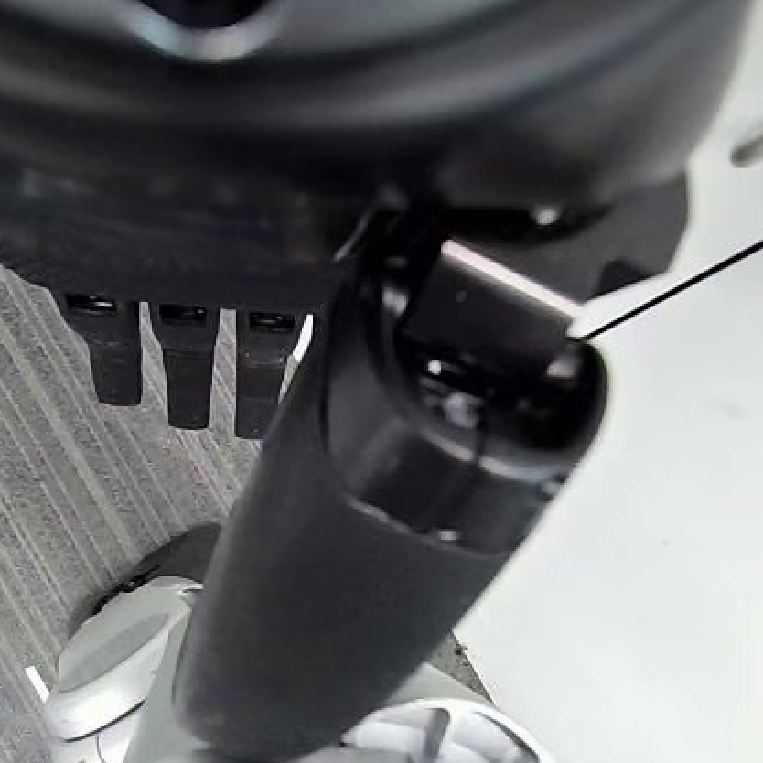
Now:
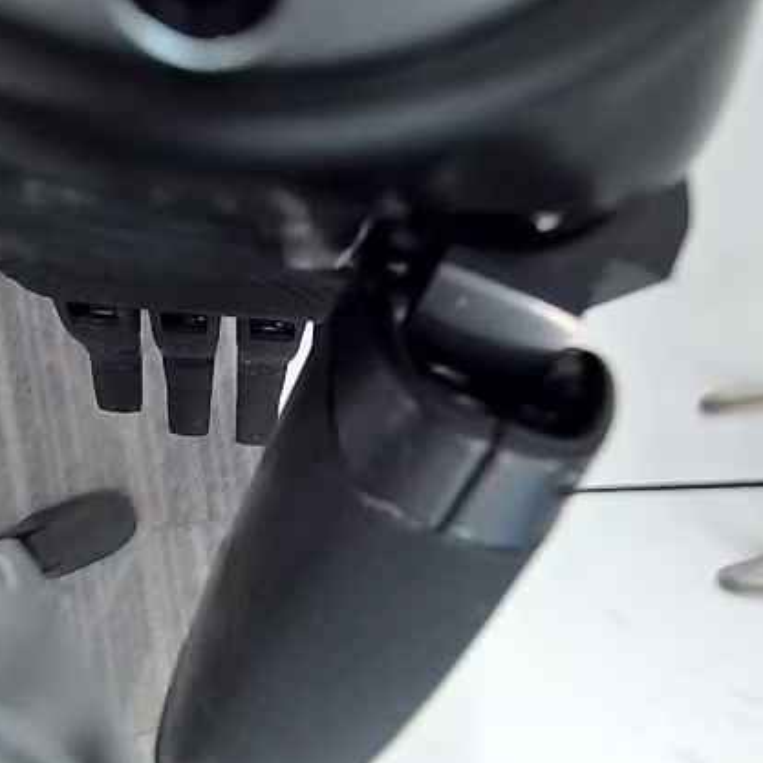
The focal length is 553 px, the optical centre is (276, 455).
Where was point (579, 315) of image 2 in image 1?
on the gripper
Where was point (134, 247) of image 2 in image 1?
on the gripper
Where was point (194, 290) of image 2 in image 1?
on the gripper
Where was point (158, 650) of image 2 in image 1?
hidden
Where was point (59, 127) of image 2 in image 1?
on the gripper
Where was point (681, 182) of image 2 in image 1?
on the gripper
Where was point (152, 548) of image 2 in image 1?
hidden
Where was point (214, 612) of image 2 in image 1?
on the gripper
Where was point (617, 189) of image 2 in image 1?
on the gripper
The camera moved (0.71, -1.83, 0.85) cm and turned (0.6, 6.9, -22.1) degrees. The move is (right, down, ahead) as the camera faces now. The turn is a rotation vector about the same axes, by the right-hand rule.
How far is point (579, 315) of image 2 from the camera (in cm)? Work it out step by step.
Match in image 1: it moves with the camera, so can't triangulate
Depth by eye ≈ 5.2 cm
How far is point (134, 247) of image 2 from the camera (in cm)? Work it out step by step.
Match in image 1: it moves with the camera, so can't triangulate
Depth by eye ≈ 5.9 cm
